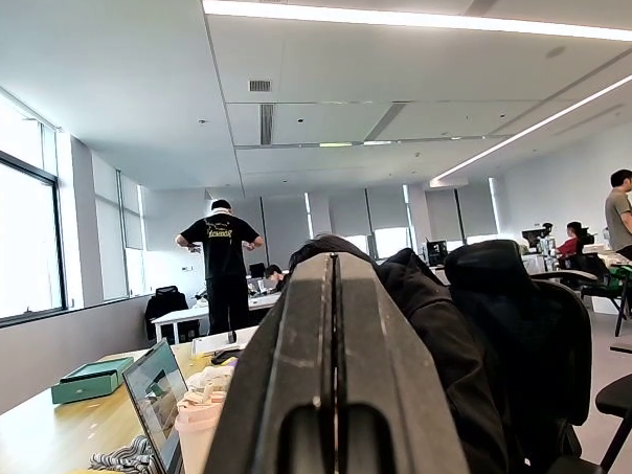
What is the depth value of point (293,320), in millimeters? ~64 millimeters
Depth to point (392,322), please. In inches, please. ~2.6 inches
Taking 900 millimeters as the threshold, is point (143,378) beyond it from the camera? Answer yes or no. no
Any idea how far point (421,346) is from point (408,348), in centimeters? ~0.4 centimeters
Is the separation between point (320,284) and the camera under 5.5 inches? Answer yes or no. yes
